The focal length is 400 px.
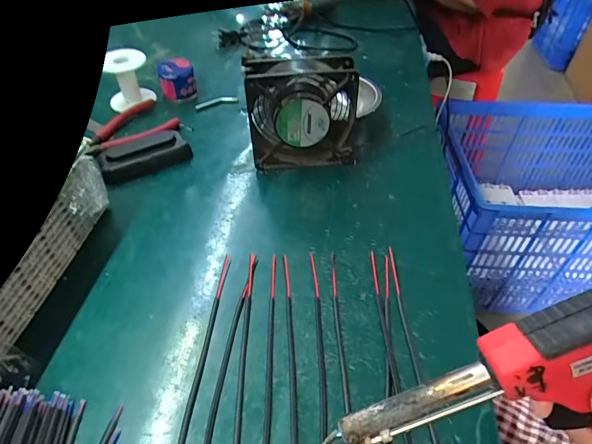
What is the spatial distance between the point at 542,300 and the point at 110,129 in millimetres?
1144

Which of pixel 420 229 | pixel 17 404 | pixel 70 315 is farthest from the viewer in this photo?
pixel 420 229

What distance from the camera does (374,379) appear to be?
0.308m

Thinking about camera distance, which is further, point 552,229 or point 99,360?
point 552,229

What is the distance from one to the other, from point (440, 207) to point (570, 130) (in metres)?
1.056

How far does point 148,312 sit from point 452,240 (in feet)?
1.015

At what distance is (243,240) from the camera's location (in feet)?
1.346

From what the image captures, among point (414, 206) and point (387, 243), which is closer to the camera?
point (387, 243)

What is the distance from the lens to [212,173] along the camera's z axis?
481 millimetres

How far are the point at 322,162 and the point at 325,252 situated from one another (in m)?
0.134

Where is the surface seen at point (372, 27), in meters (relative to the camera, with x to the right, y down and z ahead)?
(0.135, -0.344, 0.712)

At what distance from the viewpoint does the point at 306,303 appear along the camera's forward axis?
357mm

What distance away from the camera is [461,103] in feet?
3.598

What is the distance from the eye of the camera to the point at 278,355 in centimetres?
32.4

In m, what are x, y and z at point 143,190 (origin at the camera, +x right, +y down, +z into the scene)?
(-0.178, -0.037, 0.469)

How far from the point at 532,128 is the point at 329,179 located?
1044 mm

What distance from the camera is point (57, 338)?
13.49 inches

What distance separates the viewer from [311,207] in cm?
44.6

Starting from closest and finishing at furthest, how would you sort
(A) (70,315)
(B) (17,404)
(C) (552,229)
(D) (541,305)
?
(B) (17,404) → (A) (70,315) → (C) (552,229) → (D) (541,305)

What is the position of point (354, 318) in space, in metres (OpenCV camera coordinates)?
(0.051, 0.083, 0.346)

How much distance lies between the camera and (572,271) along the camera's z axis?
39.80 inches

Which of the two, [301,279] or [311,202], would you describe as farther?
[311,202]

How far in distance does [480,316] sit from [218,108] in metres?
0.958
